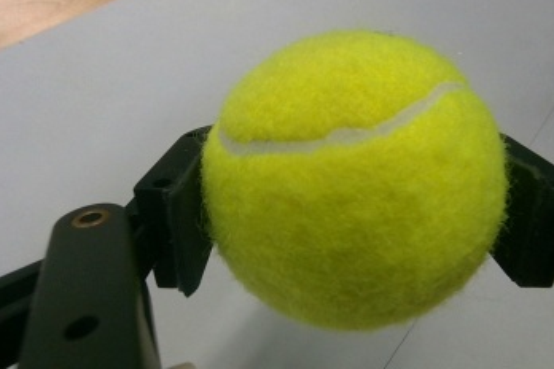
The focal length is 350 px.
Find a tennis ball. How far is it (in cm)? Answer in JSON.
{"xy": [354, 174], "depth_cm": 6.2}
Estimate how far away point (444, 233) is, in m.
0.066
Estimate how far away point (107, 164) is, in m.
0.193
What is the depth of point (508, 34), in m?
0.292
